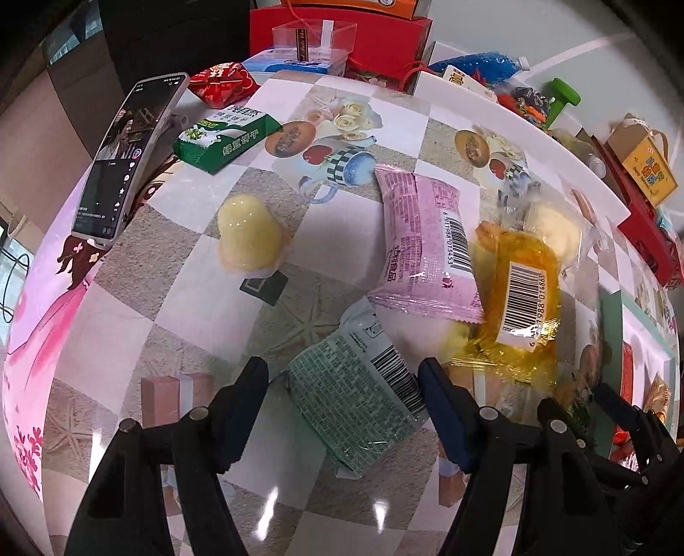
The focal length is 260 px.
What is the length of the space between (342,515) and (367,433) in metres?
0.061

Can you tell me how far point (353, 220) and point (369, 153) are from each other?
7.4 centimetres

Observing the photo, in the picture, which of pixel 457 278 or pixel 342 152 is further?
pixel 342 152

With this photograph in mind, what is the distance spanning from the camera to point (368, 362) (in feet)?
0.352

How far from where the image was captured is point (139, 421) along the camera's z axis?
0.356ft

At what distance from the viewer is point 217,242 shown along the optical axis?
0.154 metres

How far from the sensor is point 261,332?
0.453ft

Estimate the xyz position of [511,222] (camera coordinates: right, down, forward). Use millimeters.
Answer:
(149, -62, 188)

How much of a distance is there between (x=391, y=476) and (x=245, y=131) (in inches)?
9.94

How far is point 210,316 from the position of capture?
13.8 centimetres

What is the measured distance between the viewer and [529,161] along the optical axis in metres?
0.214

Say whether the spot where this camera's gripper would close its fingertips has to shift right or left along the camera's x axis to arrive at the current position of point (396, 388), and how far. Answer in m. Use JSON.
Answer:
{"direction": "right", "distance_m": 0.024}

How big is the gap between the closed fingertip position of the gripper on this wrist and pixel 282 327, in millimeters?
37

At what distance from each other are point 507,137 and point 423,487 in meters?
0.376

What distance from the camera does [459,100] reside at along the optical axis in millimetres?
233

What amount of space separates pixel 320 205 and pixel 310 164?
4.4 centimetres

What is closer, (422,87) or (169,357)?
(169,357)

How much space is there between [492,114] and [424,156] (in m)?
0.158

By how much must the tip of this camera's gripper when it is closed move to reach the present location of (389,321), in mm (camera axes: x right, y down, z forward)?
(28, -19, 16)

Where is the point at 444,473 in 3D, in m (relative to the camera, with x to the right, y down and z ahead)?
(0.060, 0.104, 0.118)

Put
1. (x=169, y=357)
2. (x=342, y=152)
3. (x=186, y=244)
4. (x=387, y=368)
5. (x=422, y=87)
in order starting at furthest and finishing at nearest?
(x=422, y=87)
(x=342, y=152)
(x=186, y=244)
(x=169, y=357)
(x=387, y=368)

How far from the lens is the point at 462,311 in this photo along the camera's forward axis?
4.73 inches

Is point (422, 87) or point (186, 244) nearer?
point (186, 244)

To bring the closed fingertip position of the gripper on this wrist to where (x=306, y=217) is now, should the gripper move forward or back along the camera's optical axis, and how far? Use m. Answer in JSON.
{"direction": "forward", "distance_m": 0.035}

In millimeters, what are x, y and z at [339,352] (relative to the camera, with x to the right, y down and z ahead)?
(-1, 25, 111)

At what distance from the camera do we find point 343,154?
19.1 centimetres

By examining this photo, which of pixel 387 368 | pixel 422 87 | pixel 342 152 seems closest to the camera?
pixel 387 368
